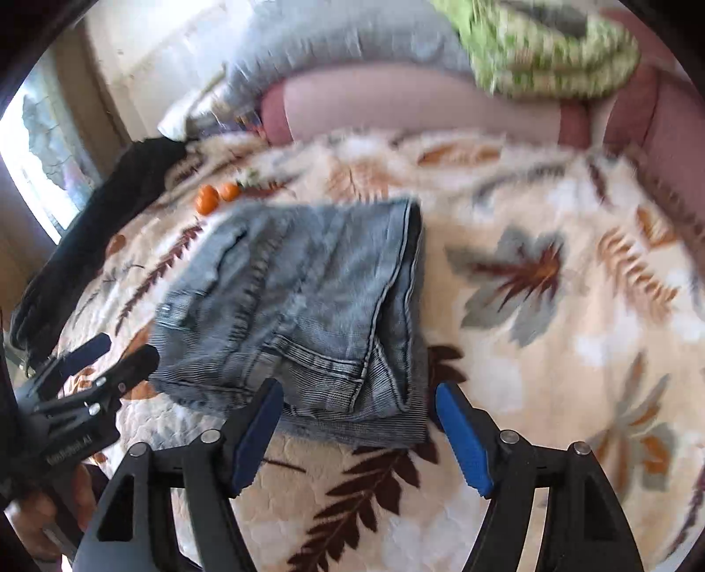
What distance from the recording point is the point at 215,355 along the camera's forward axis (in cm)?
15.8

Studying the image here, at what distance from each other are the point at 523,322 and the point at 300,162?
43.9 centimetres

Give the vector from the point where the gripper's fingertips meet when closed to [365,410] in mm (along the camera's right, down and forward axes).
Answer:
(4, 21, 18)

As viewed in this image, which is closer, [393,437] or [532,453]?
[532,453]

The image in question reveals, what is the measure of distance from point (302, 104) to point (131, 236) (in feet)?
1.565

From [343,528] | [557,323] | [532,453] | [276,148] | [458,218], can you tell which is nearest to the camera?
[532,453]

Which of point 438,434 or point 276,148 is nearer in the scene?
point 438,434

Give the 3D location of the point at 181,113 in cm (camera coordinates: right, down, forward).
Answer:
(-50.7, -56.6, 49.8)

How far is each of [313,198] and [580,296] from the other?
337 millimetres

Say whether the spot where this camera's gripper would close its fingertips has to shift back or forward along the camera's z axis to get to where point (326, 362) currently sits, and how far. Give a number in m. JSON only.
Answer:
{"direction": "forward", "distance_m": 0.031}

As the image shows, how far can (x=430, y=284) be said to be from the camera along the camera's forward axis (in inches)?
8.77

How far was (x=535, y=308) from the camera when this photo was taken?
192 millimetres

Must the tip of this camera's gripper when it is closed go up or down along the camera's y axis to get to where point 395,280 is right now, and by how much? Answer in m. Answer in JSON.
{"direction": "up", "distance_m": 0.057}

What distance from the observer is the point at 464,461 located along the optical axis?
0.250ft

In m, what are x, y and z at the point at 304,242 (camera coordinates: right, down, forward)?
(-0.044, -0.057, 0.218)

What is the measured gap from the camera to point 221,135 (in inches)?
21.67

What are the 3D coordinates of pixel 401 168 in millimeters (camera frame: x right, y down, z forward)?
(63, -202, 345)

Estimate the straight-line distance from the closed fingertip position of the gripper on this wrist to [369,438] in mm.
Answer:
43

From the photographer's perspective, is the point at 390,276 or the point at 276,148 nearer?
the point at 390,276

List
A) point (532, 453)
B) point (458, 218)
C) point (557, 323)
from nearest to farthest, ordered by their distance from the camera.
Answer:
point (532, 453) < point (557, 323) < point (458, 218)

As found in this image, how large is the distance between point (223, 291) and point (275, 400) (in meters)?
0.129

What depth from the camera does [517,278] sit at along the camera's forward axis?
0.215 m

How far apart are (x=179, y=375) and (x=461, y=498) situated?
199mm

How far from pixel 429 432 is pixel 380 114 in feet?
1.914

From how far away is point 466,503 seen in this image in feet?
0.401

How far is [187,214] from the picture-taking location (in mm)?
402

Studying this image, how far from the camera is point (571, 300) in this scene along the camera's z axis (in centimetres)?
18.6
